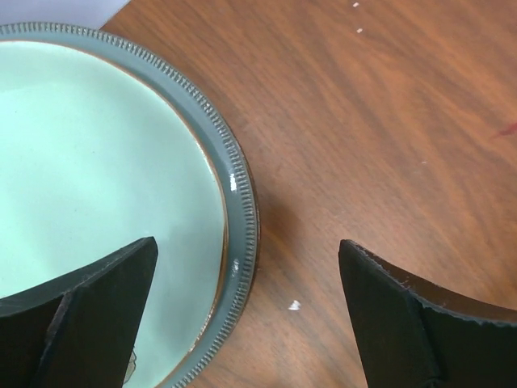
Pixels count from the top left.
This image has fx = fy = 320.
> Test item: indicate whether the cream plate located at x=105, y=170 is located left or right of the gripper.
left
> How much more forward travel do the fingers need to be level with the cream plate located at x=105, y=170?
0.041 m
